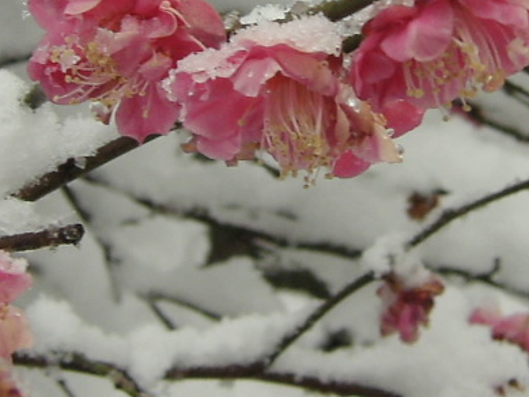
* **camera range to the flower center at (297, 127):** 5 in
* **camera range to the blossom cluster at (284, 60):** 5 in
